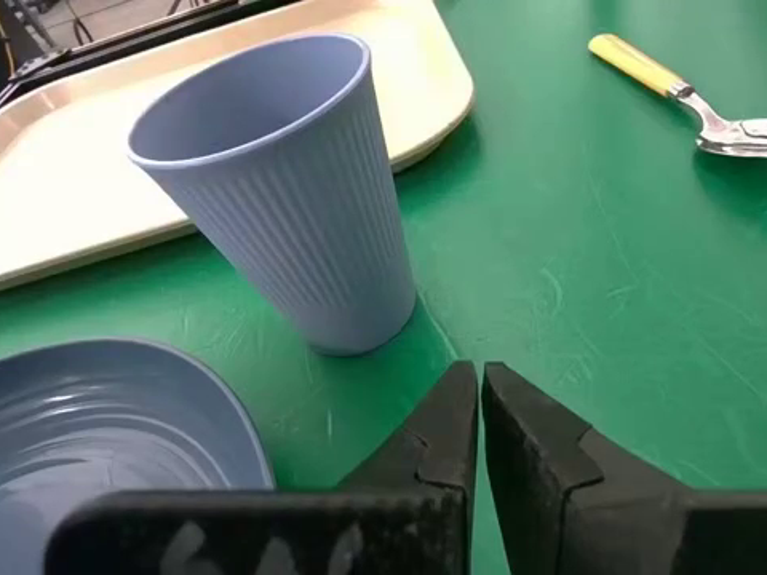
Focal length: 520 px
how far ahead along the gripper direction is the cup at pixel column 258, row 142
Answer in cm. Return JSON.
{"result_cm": 4.7}
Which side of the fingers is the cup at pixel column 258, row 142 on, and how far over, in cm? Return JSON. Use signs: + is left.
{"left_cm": 5.7}
